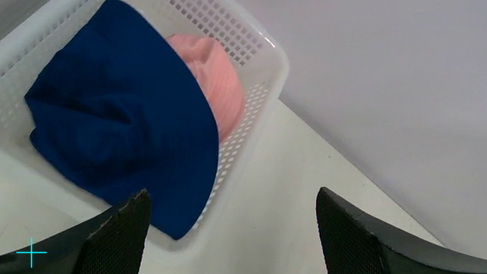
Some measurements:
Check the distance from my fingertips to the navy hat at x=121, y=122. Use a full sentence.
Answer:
The gap between the jaw tips and the navy hat at x=121, y=122 is about 242 mm.
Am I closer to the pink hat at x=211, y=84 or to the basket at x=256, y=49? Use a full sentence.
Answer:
Measured against the pink hat at x=211, y=84 and the basket at x=256, y=49, the gripper tips sit closer to the pink hat.
